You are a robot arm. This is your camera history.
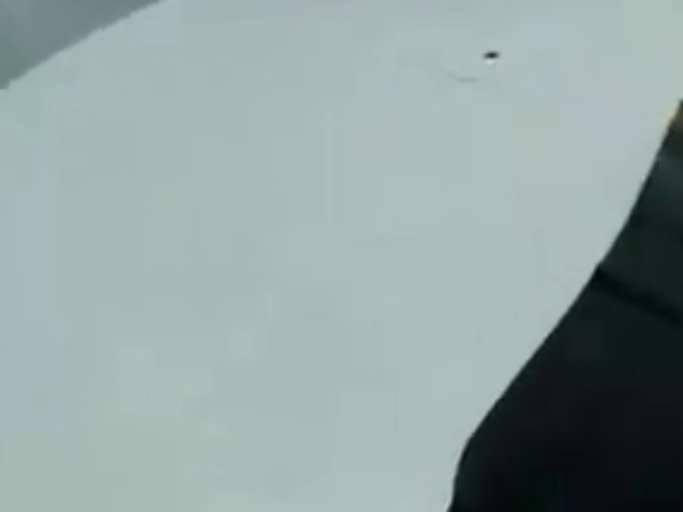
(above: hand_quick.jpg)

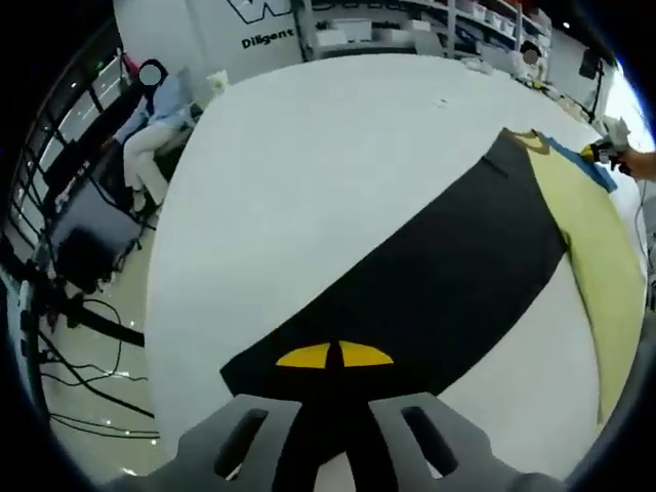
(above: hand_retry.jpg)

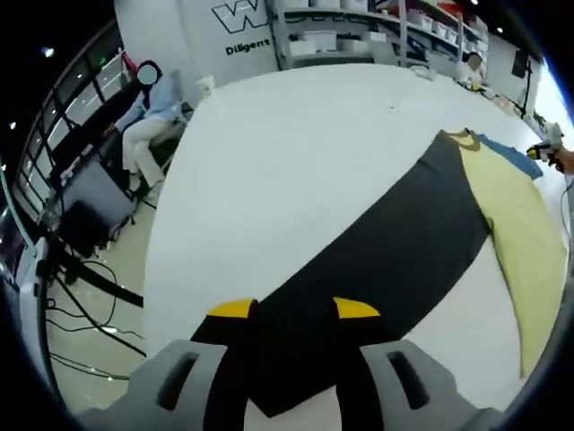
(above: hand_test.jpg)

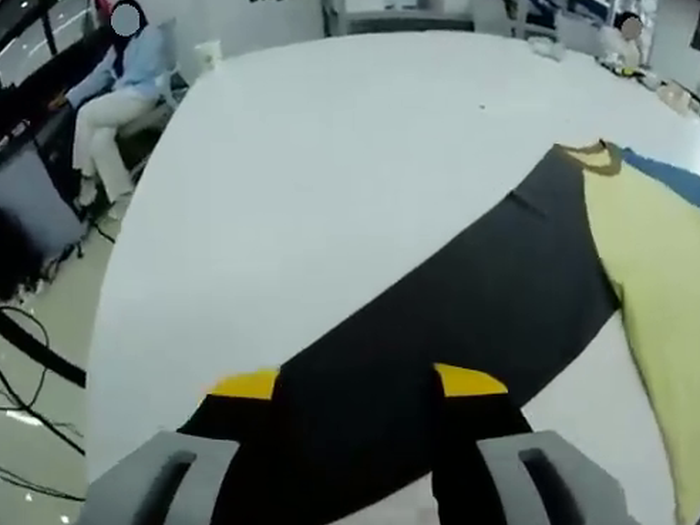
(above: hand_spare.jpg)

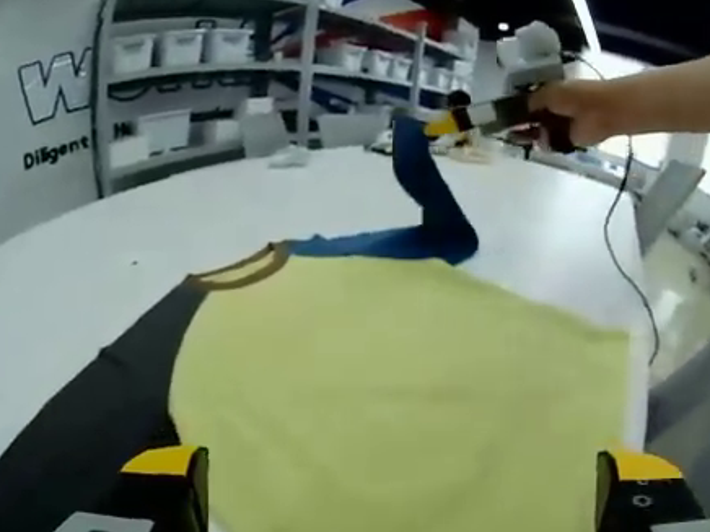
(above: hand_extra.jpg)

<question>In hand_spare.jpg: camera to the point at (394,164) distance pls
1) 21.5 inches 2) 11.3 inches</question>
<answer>2) 11.3 inches</answer>
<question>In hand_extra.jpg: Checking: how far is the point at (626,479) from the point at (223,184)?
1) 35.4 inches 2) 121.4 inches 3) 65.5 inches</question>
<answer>1) 35.4 inches</answer>
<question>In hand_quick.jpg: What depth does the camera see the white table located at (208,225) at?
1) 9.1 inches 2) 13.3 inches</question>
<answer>1) 9.1 inches</answer>
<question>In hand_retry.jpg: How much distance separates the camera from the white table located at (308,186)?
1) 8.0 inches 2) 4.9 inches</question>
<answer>1) 8.0 inches</answer>
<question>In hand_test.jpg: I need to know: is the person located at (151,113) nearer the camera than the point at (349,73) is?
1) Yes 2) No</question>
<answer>2) No</answer>
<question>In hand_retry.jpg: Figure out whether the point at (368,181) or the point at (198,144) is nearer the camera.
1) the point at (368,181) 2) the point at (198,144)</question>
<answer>1) the point at (368,181)</answer>
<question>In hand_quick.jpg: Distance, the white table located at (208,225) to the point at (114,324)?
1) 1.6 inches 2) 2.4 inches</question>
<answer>2) 2.4 inches</answer>
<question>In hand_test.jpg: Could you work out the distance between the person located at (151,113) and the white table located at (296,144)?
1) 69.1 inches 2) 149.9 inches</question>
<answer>1) 69.1 inches</answer>
